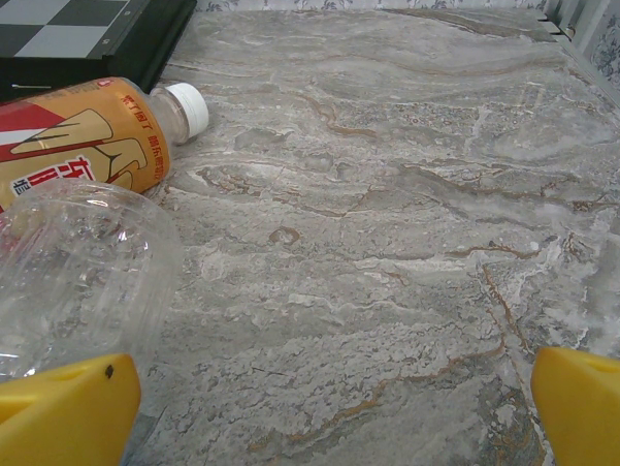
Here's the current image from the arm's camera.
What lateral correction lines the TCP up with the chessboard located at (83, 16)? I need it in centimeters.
Left: 17 centimeters
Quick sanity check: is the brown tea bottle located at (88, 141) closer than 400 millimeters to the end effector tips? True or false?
True
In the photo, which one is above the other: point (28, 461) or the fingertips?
The fingertips
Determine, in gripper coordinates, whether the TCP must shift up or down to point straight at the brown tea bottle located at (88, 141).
Up
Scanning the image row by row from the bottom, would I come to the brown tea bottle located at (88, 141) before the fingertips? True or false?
False
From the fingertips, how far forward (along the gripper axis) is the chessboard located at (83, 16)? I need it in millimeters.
229 millimeters
